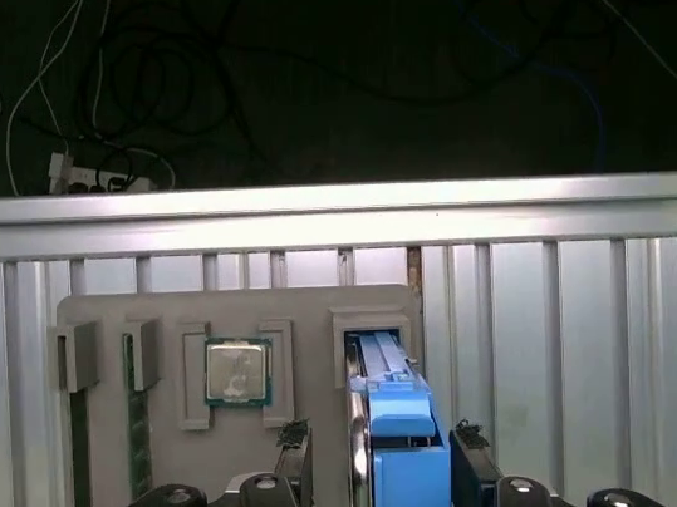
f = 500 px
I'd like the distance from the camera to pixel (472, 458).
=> ~12.6 cm
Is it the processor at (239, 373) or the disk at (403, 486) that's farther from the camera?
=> The processor
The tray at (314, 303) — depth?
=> ~28.4 cm
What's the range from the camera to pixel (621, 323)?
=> ~29.2 cm
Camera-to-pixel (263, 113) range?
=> ~111.6 cm
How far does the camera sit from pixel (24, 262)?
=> ~29.2 cm
